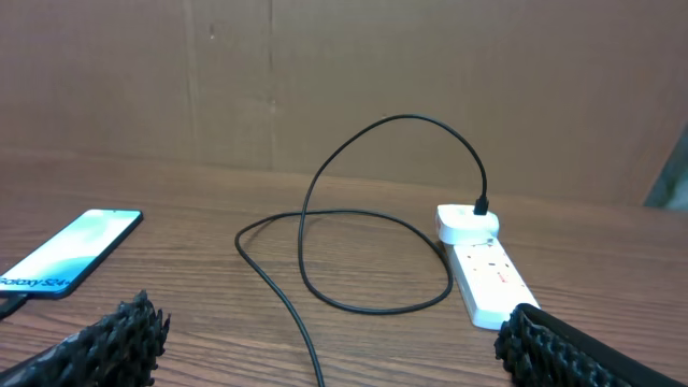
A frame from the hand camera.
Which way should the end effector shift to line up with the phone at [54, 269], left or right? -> left
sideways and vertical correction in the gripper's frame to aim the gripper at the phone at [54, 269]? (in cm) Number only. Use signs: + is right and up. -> -30.0, -15.1
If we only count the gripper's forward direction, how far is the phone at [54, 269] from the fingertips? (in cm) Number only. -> 21.9
